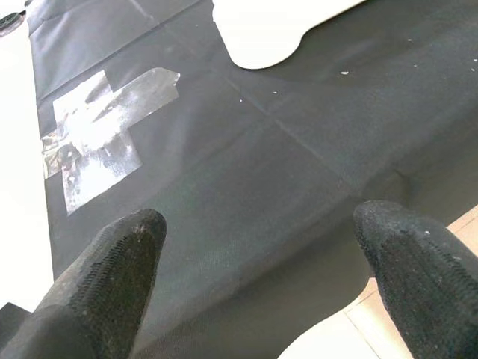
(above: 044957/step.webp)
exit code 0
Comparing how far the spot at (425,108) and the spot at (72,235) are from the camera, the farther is the spot at (72,235).
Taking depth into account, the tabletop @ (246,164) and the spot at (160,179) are 3 inches apart.
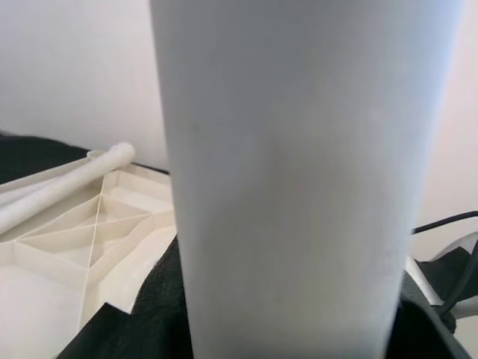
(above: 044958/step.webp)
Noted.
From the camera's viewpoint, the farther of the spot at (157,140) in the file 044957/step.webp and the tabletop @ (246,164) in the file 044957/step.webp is the spot at (157,140) in the file 044957/step.webp.
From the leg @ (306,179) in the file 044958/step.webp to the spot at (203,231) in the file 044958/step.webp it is 1 inch.
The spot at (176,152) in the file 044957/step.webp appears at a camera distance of 9 inches.
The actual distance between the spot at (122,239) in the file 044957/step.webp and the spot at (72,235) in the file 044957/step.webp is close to 7 inches.
